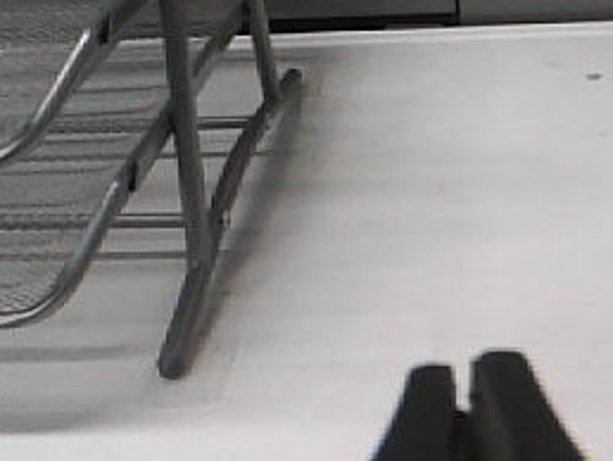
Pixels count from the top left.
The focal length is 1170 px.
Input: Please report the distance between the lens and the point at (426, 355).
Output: around 17.7 in
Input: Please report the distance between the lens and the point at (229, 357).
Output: around 18.2 in
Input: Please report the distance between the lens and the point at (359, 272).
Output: around 19.9 in
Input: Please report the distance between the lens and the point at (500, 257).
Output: around 19.7 in
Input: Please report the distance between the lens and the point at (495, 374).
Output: around 4.4 in
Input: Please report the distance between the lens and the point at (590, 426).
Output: around 15.8 in
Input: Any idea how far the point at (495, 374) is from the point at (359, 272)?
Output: around 15.5 in
